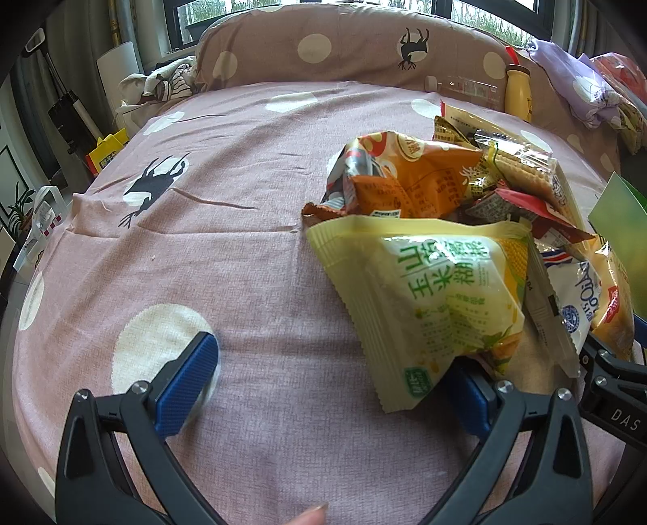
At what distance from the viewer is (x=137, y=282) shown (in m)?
0.122

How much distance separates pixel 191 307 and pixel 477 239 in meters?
0.134

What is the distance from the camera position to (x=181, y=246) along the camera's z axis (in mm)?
138

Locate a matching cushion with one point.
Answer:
(344,44)

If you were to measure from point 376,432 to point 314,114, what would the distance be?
28.2cm

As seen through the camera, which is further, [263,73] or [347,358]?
[263,73]

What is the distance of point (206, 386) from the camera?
0.092 meters

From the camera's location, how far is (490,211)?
9.7cm

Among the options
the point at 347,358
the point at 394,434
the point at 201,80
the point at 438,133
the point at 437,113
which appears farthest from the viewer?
the point at 201,80

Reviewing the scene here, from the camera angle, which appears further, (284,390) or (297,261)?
(297,261)

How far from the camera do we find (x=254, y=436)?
8.0 cm

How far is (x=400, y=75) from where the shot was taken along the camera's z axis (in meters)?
0.376

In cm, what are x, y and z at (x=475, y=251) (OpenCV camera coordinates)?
(5.1, -0.4, 7.2)

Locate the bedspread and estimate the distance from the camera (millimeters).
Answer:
(227, 258), 134 millimeters

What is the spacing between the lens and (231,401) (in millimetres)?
89

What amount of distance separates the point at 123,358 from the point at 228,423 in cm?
7.0

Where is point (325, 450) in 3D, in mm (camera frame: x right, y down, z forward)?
(0, 72, 77)

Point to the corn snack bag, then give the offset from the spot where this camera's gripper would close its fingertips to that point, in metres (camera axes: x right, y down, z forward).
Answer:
(432, 291), offset (0.034, -0.027, -0.059)

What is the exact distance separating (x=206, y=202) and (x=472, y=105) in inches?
18.22

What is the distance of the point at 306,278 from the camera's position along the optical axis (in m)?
0.126
